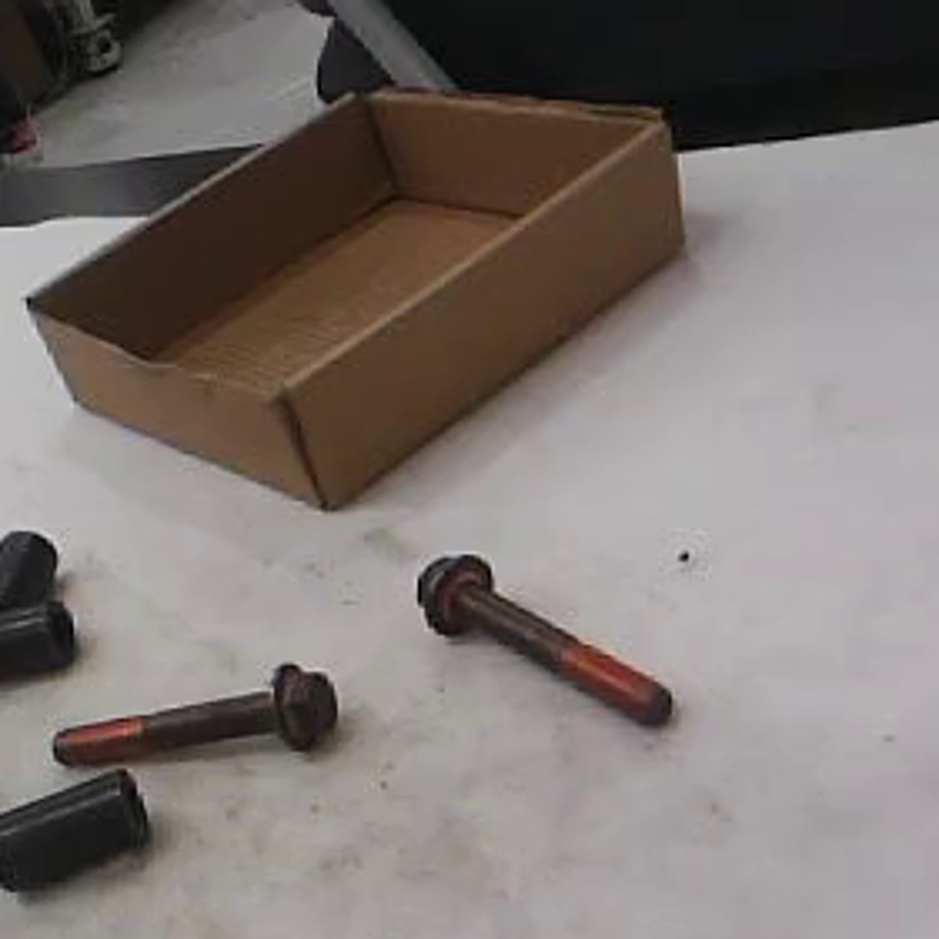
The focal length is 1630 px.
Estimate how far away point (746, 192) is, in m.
0.526
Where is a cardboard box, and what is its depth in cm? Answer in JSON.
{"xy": [315, 309], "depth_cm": 55.1}
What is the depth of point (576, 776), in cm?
34.5
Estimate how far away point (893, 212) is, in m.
0.487
